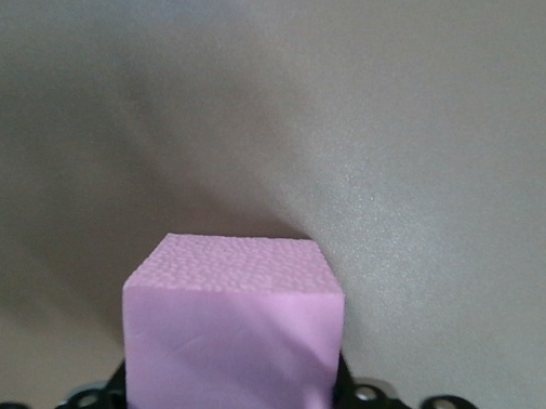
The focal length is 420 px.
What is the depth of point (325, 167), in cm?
16.7
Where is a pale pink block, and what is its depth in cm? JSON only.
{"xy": [232, 320], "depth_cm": 11.3}
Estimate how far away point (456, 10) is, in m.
0.160
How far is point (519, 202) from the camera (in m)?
0.172
